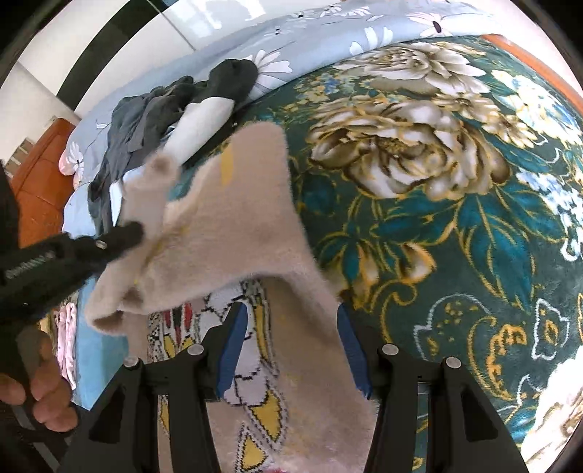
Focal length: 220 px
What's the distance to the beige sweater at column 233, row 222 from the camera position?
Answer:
15.5 centimetres
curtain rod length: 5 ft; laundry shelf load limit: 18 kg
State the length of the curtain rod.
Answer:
5 ft
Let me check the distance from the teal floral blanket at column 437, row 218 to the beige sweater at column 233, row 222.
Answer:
15.6 centimetres
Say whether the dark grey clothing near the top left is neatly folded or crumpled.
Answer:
Crumpled
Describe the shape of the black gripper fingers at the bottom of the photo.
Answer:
Long and tapered
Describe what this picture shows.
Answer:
A beige garment with a patterned front lies on a bed with floral bedding, with dark grey clothing behind it and black gripper fingers in the foreground.
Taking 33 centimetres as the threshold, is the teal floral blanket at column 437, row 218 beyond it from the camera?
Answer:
Nope
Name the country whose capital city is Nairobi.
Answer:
Nairobi is the capital of Kenya.
